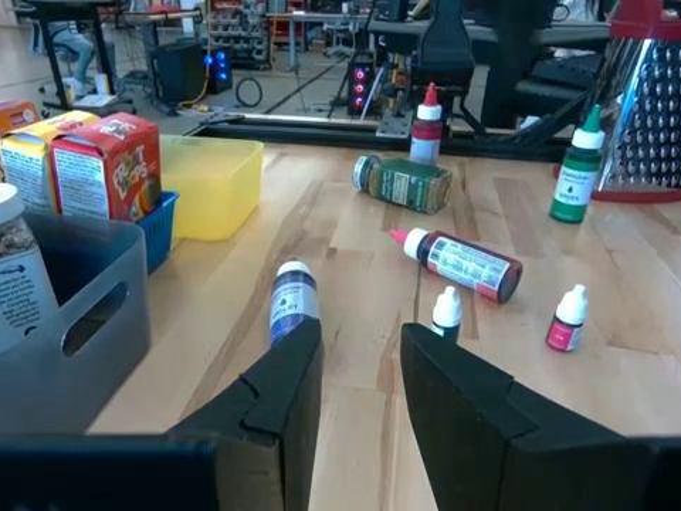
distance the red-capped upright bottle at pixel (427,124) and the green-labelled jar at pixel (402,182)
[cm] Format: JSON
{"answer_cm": 9}
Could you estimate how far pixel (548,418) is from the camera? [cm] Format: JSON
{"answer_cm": 6}
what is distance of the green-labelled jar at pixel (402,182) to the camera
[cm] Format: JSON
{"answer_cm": 50}
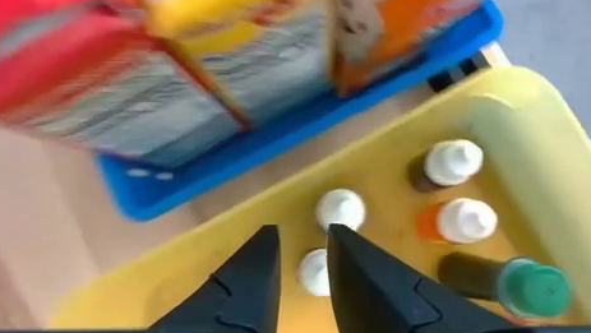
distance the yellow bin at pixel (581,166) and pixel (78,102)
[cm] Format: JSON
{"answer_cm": 15}
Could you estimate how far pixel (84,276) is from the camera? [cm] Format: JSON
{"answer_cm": 18}
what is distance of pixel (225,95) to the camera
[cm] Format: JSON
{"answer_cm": 13}
